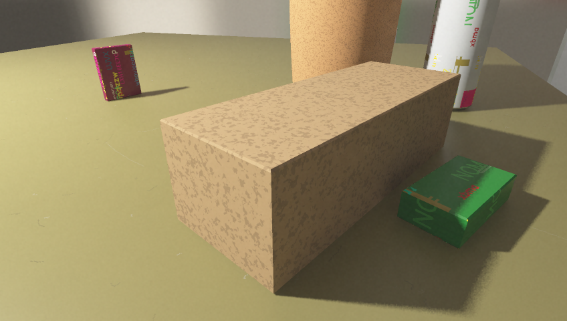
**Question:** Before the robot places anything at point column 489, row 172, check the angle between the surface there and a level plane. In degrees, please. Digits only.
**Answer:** 0

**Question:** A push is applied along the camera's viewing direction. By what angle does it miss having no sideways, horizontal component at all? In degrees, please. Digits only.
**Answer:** 63

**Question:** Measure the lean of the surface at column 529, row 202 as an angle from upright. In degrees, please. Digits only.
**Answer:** 90

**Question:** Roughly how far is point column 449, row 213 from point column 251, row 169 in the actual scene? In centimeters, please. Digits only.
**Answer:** 9.8

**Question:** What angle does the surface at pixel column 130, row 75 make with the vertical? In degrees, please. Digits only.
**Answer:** 0

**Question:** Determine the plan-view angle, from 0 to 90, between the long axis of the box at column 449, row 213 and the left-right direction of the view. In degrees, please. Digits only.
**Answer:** 40

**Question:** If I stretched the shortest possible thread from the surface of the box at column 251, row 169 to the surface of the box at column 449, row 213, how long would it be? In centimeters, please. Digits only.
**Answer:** 1.3

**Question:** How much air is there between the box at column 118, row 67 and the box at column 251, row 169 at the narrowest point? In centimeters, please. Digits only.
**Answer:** 24.5

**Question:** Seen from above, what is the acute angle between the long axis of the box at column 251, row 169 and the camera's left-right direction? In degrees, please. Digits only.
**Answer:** 47

